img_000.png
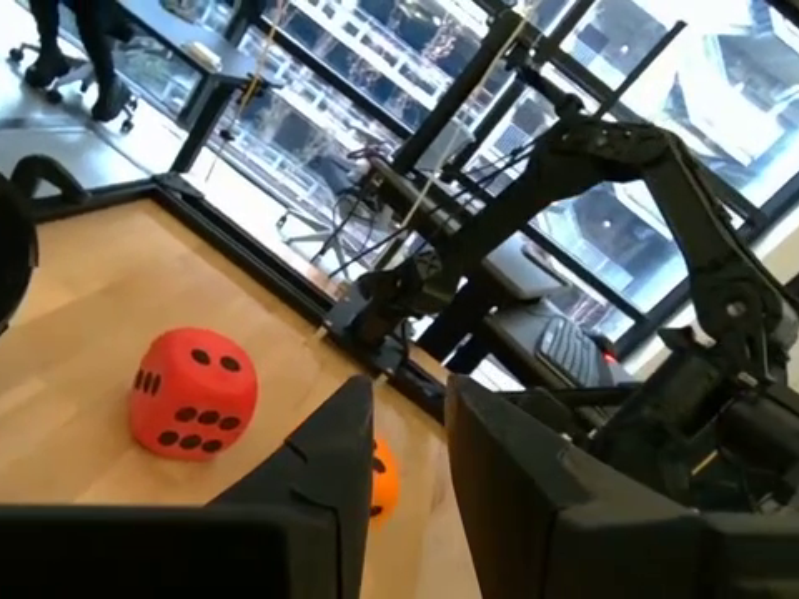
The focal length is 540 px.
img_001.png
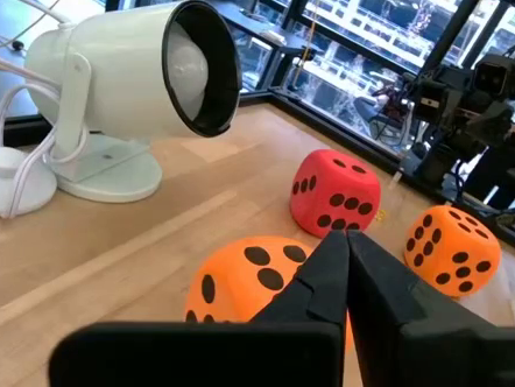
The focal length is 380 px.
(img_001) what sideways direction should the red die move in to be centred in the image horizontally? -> Left.
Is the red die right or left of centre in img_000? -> Left.
